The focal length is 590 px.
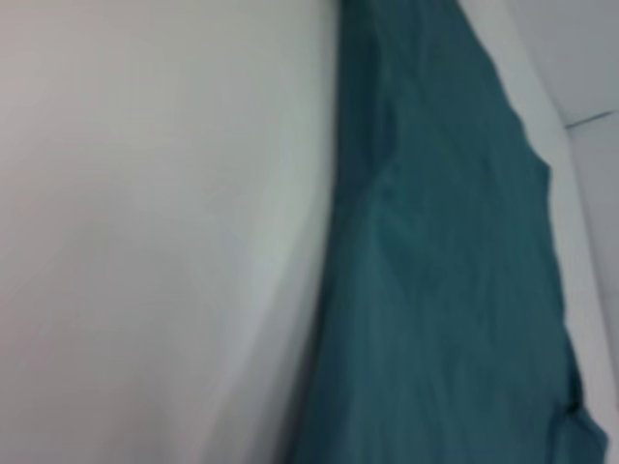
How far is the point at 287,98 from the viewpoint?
312 millimetres

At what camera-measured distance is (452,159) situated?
51.3cm

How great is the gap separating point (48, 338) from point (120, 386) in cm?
2.7

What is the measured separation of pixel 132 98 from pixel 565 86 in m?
1.06

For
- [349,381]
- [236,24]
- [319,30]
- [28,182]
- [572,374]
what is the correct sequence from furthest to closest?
[572,374] > [319,30] > [236,24] > [349,381] > [28,182]

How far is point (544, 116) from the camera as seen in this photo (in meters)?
1.01

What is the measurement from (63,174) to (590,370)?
771 mm

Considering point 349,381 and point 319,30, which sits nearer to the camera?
point 349,381

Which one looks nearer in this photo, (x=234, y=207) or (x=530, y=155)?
(x=234, y=207)

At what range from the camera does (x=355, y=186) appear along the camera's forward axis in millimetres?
329

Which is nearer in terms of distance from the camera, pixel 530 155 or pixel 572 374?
pixel 572 374

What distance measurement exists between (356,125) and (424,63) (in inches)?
7.99

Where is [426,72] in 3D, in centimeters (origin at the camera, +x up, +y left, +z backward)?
(14.3, -10.7, -51.8)

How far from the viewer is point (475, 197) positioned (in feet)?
1.77

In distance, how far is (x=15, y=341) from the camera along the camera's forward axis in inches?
6.15

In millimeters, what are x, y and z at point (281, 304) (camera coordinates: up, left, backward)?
(-31, 9, -259)

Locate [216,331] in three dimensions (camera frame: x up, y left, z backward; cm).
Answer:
(-3.6, 3.2, -22.0)

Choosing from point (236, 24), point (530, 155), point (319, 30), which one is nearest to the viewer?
point (236, 24)

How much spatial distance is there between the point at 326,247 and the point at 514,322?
29.5cm

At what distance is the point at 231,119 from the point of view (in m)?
0.27

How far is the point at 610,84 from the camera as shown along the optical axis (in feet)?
3.56

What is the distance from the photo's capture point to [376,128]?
351 millimetres

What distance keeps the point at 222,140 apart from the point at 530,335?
0.42 meters
